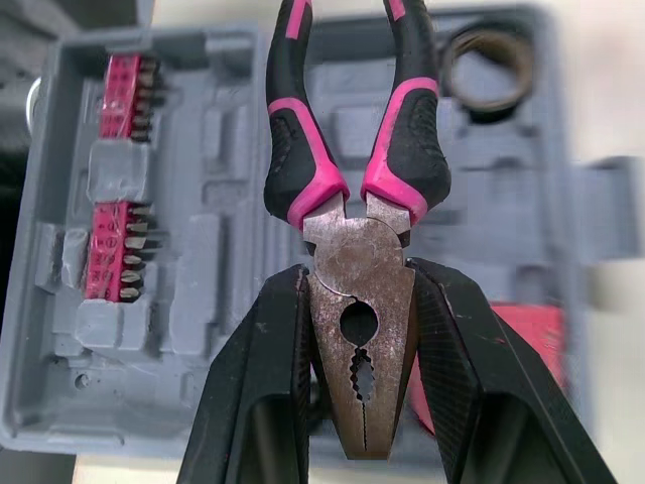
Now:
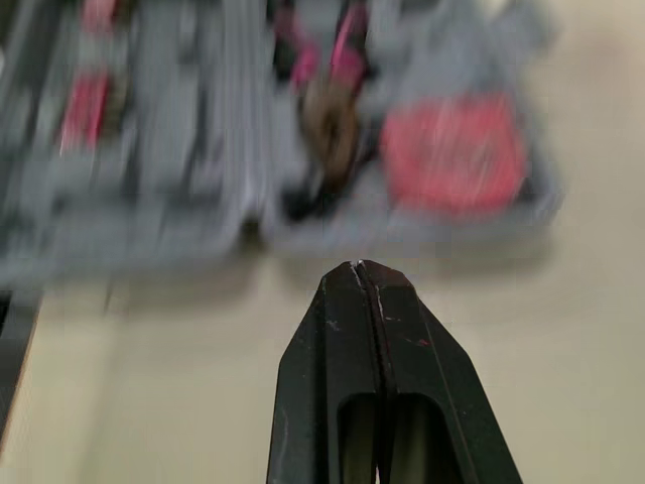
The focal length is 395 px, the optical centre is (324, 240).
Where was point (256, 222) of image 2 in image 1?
hidden
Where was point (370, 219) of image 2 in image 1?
hidden
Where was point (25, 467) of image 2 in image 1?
out of view
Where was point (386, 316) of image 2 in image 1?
on the gripper
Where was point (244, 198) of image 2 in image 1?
hidden
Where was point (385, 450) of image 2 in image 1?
on the gripper
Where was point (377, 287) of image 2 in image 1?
on the gripper
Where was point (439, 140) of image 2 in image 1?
hidden
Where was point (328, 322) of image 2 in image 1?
on the gripper
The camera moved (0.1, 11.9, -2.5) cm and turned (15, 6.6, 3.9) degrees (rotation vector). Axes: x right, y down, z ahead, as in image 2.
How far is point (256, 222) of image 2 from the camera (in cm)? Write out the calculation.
In image 1: hidden, so can't triangulate
Depth: about 16.6 cm
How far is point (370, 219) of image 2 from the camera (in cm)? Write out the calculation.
In image 1: hidden, so can't triangulate
Depth: about 17.1 cm
